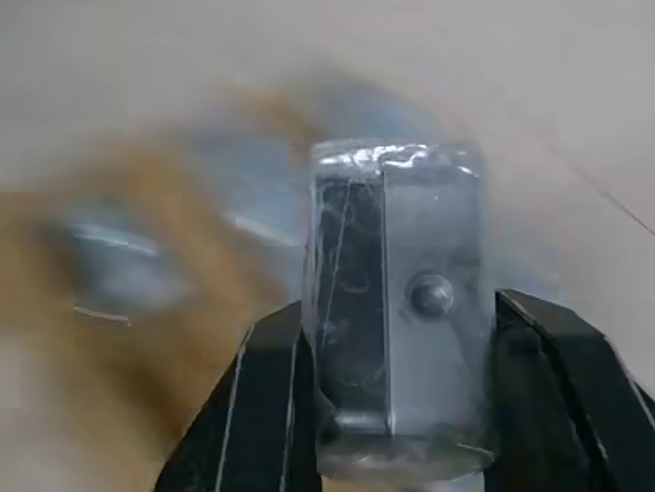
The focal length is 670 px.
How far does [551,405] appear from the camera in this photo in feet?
0.222

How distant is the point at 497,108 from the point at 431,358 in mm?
243

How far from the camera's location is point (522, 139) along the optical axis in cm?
29.5

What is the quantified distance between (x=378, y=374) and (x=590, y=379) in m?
0.025

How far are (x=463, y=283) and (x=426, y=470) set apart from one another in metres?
0.024

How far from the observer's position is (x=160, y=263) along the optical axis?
0.206 metres

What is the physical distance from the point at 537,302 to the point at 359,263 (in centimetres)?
2.4

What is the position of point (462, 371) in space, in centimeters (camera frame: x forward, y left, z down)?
(8.1, -1.6, 1.5)

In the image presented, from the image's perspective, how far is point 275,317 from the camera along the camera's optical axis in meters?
0.088

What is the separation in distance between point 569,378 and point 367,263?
29mm

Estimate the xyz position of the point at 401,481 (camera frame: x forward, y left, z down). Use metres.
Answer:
(0.084, -0.009, 0.030)

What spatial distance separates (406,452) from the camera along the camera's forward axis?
79 millimetres

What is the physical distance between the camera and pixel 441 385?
8.0 centimetres

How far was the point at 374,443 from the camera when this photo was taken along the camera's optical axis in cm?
7.9

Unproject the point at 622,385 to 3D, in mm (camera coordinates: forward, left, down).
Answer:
(67, -30, 14)

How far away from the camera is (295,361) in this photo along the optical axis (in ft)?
0.245

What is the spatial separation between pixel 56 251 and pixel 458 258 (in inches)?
6.21

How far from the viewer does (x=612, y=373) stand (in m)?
0.068
